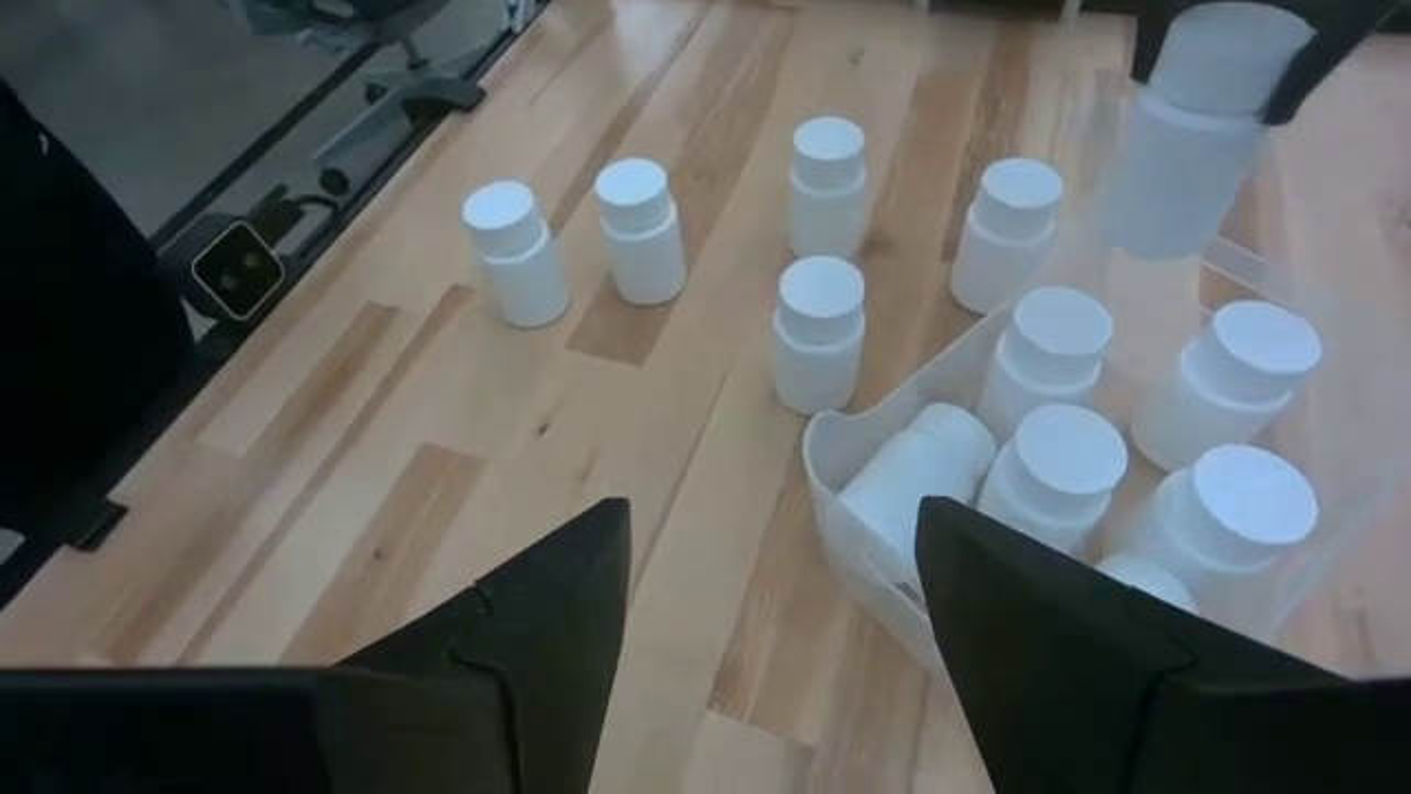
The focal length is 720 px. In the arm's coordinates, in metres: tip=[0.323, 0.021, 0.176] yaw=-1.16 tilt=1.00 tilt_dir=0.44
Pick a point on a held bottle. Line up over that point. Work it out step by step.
Held bottle: pixel (1202, 120)
Spot straight below the gripper: (764, 763)
Gap right in the picture ≈ 0.136 m
Gap up in the picture ≈ 0.144 m
Picture right, in the arm's axes = (cos(yaw), sin(yaw)) = (cos(-1.16), sin(-1.16)) = (0.399, -0.917)
Picture up, in the arm's axes = (-sin(yaw), cos(yaw)) = (0.917, 0.399)
Move = gap right · picture right + gap up · picture up = 0.136 · (0.399, -0.917) + 0.144 · (0.917, 0.399) = (0.186, -0.067) m
New position = tip + move = (0.323, 0.021) + (0.186, -0.067) = (0.509, -0.046) m
Distance to move = √(0.186² + (-0.067)²) = 0.198 m
Lined up already (within 0.02 m)? 0.198 ≥ 0.02, so no
